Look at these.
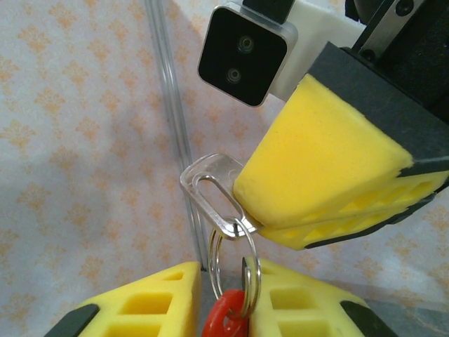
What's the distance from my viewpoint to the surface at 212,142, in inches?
about 32.1 inches
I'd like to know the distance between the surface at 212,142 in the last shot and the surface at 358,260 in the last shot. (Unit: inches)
about 19.3 inches
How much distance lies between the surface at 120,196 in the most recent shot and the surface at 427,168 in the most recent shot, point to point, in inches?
about 27.4 inches
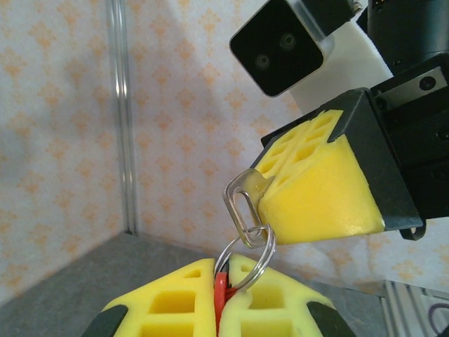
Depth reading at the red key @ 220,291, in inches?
about 2.8 inches
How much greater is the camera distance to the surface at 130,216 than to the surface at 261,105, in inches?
about 8.3 inches
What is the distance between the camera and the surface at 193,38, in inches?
about 27.3 inches
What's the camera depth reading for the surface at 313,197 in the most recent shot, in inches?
about 3.5 inches
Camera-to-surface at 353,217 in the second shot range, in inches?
about 3.5 inches
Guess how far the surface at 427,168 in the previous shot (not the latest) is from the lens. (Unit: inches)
about 2.6 inches
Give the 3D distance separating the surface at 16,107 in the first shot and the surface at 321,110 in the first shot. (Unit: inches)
about 24.5 inches
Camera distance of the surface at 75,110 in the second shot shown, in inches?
about 26.7 inches
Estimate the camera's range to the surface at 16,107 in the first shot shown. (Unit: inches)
about 20.5 inches
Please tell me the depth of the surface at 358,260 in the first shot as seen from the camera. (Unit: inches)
about 25.7 inches
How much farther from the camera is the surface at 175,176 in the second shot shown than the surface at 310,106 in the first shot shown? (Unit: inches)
29.1 inches
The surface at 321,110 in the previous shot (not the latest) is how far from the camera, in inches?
about 2.7 inches
